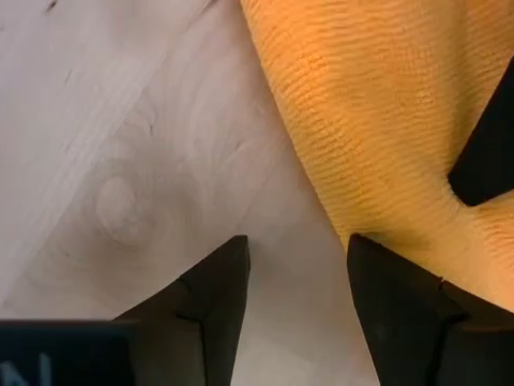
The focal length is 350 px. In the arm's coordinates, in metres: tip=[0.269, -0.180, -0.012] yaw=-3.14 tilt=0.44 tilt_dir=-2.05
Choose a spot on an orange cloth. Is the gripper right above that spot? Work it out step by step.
Orange cloth: pixel (383, 68)
Where the gripper would land: (296, 257)
Offset right in the picture: about 0.019 m
Offset up in the picture: about 0.054 m
Picture right, in the arm's axes = (cos(yaw), sin(yaw)) = (cos(-3.14), sin(-3.14)) = (-1.000, -0.002)
Picture up, in the arm's axes = (-sin(yaw), cos(yaw)) = (0.002, -1.000)
Move = offset right * picture right + offset up * picture up = 0.019 * (-1.000, -0.002) + 0.054 * (0.002, -1.000) = (-0.019, -0.054) m
New position = tip + move = (0.269, -0.180) + (-0.019, -0.054) = (0.250, -0.234) m
Length of the move = sqrt((-0.019)^2 + (-0.054)^2) = 0.057 m
Lined up (within 0.02 m)? 0.057 >= 0.02, so no
